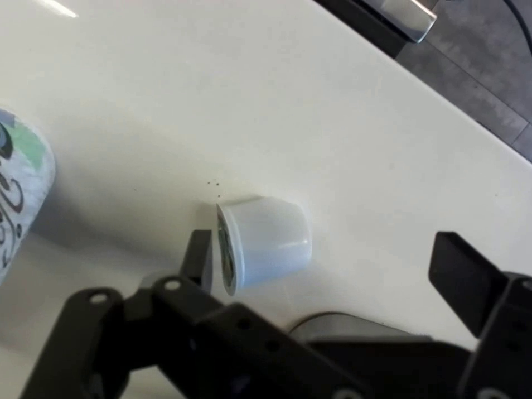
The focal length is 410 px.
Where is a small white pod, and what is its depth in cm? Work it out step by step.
Location: (272, 242)
Opposite edges: (256, 197), (270, 279)
Size in pixels = sqrt((270 - 256)**2 + (279 - 197)**2) = 83 px
Real size ~ 4.7 cm
Distance from the camera = focal length * real size / size in pixels = 410 * 4.7 / 83 = 23.2 cm
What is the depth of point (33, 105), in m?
0.209
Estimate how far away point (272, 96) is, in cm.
21.8
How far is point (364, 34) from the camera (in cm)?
26.3
